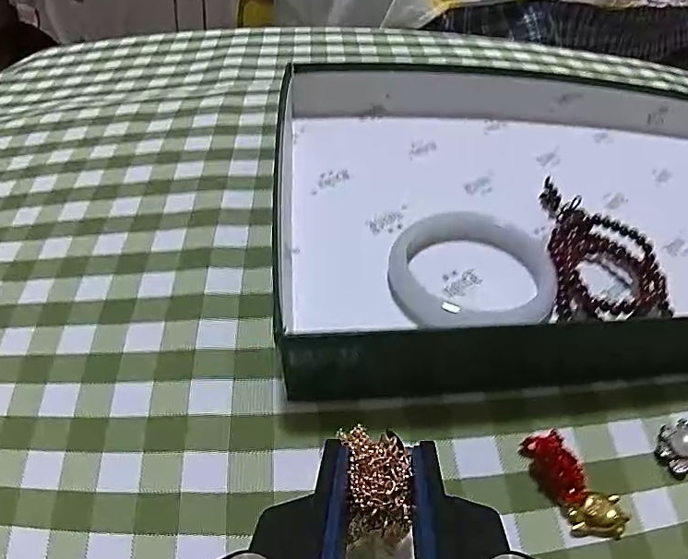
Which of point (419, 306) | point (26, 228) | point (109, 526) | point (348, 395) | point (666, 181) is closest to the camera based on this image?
point (109, 526)

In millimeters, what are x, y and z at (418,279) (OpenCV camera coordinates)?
(30, 0, 229)

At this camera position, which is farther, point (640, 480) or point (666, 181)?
point (666, 181)

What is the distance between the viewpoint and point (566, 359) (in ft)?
0.592

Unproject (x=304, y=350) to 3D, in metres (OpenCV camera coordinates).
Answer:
(-0.012, 0.021, 0.166)

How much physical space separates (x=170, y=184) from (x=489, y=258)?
0.161m

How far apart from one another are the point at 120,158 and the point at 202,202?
0.074 m

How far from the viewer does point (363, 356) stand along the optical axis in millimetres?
170

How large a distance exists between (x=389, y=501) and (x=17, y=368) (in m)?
0.156

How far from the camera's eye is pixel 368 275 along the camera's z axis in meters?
0.231

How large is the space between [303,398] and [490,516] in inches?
4.24

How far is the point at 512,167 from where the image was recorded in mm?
297

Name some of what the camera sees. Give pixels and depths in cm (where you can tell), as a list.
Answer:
- gold charm (575, 486): 15.6 cm
- white bangle (469, 280)
- bunched gold chain (377, 486)
- green tray (594, 357): 18.1 cm
- pearl brooch (683, 446): 16.6 cm

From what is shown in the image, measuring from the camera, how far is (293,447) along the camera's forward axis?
0.173 metres

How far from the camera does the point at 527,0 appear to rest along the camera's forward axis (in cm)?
63.3

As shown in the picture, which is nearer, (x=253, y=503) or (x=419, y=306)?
(x=253, y=503)

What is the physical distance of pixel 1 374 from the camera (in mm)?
189

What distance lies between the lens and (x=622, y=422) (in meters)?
0.180
